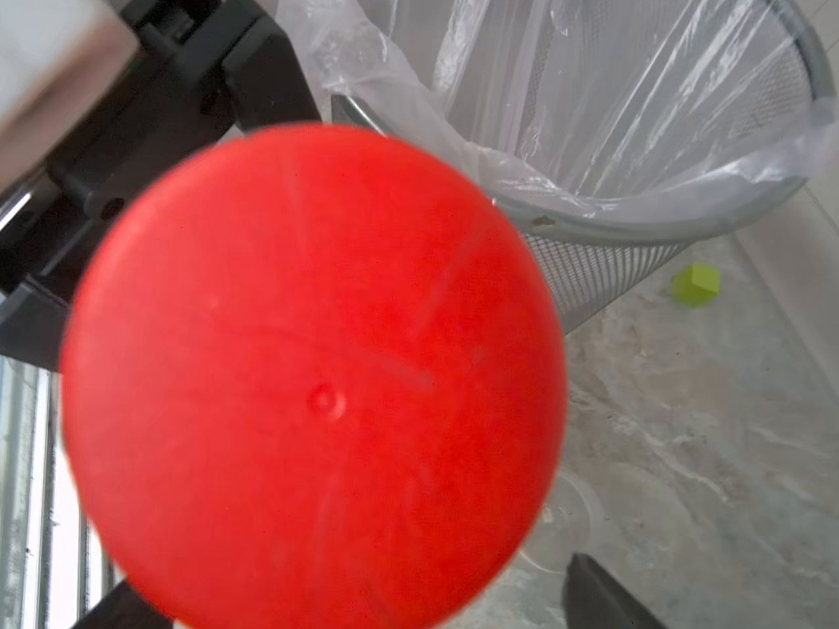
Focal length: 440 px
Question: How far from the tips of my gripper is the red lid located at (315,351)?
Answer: About 0.065 metres from the red lid located at (315,351).

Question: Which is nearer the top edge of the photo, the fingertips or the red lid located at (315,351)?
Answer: The red lid located at (315,351) is closer to the top edge than the fingertips.

